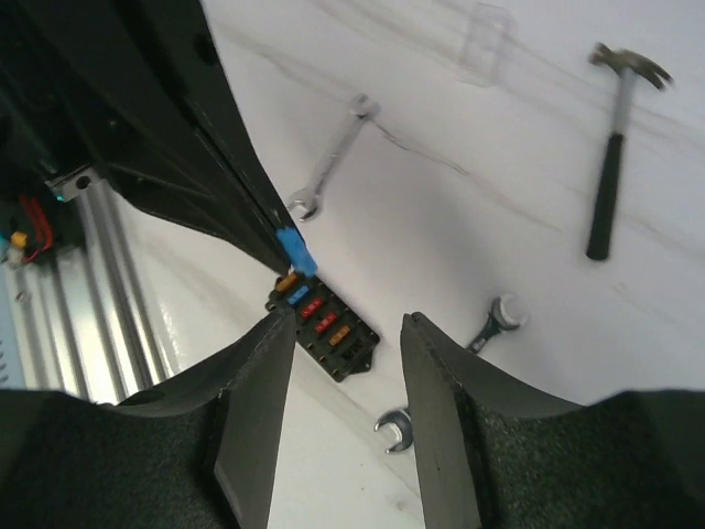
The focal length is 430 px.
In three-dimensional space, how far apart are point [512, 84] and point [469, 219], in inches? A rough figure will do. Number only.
7
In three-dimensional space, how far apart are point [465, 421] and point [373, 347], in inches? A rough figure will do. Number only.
12
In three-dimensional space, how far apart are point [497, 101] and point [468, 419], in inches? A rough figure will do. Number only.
18
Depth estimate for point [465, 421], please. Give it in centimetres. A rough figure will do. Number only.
7
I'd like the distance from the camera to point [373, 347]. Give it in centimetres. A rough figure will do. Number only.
37
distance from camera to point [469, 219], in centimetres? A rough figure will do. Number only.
41
